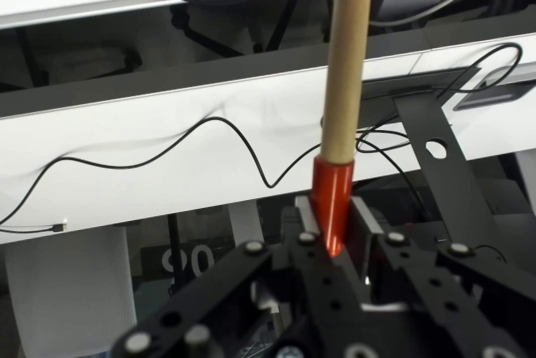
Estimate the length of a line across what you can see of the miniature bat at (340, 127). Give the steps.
Real size ≈ 1.4 cm
Endpoints: (322, 125), (356, 129)
Size in pixels = √((356 − 322)² + (129 − 125)²) = 34 px
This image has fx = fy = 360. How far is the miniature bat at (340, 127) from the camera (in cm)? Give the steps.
Depth = focal length × real size ÷ size in pixels = 360 × 1.4 ÷ 34 = 14.8 cm
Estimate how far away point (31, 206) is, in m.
0.888
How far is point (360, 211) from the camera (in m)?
0.154
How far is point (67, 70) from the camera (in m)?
1.519
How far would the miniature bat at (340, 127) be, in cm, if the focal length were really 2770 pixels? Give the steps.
Depth = focal length × real size ÷ size in pixels = 2770 × 1.4 ÷ 34 = 114.1 cm
